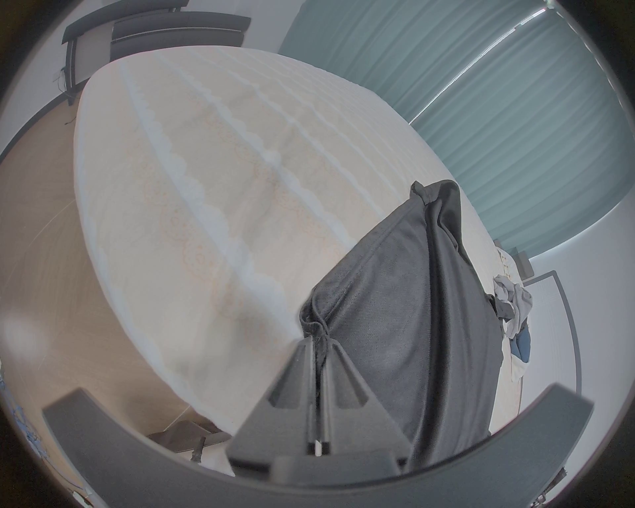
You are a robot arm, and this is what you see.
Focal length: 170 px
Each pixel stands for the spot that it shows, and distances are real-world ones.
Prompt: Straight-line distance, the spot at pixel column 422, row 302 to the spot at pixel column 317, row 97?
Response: About 15.2 in

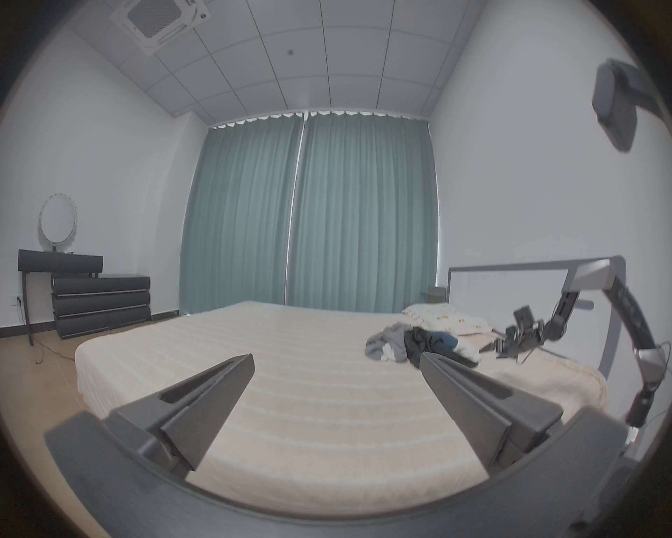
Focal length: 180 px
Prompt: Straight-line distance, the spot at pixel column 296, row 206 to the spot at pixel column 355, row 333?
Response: About 61.3 in

